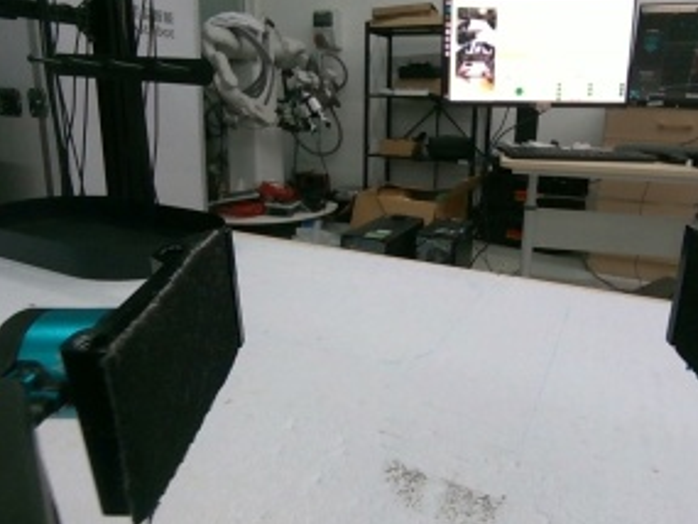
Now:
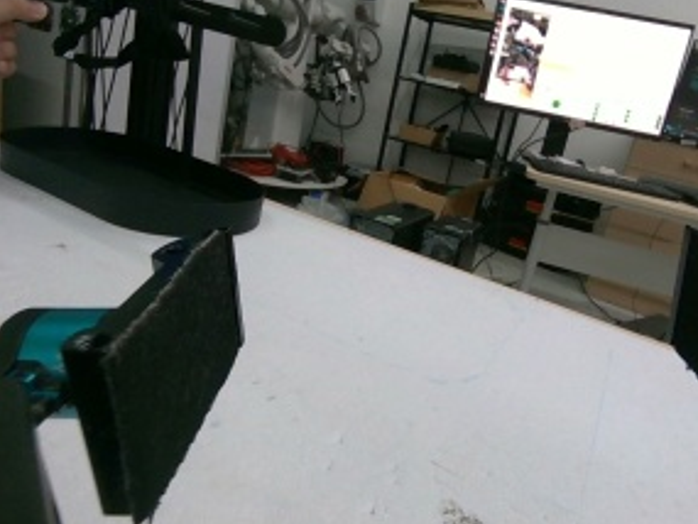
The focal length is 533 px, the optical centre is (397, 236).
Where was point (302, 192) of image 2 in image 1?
[295, 224]
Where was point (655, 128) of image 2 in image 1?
[619, 96]
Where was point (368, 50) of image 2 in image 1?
[334, 75]
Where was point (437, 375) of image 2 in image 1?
[391, 357]
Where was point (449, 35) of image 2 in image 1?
[409, 46]
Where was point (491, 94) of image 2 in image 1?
[454, 93]
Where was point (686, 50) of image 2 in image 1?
[634, 15]
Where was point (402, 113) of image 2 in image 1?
[379, 130]
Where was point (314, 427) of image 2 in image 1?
[268, 419]
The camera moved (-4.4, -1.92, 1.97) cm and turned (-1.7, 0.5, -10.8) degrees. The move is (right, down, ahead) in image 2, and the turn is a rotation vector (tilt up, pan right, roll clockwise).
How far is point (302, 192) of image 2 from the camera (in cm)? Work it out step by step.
Same point in image 1: (295, 224)
Lens distortion: small
Corrected for the turn = (295, 224) rotated by (1.7, -0.5, 10.8) degrees = (296, 189)
Parallax in x = 296 - 302 = -6 px, too small to triangulate
Estimated depth ≈ 306.0 cm
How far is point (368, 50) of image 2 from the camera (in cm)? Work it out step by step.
Same point in image 1: (334, 75)
Lens distortion: small
Corrected for the turn = (334, 75) rotated by (1.7, -0.5, 10.8) degrees = (362, 48)
Parallax in x = 362 - 368 = -6 px, too small to triangulate
Estimated depth ≈ 344.8 cm
